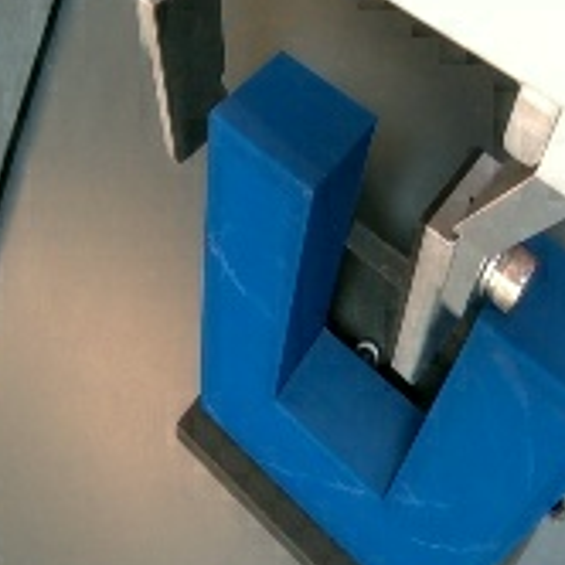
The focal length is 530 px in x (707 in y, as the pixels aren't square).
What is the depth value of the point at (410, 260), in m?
I'd say 0.117m.

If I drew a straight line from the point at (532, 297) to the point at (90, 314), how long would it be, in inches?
I get 8.1in.

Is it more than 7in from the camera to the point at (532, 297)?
no

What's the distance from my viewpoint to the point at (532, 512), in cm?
About 12.0cm.

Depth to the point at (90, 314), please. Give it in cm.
25.8cm from the camera.

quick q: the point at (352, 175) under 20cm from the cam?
yes

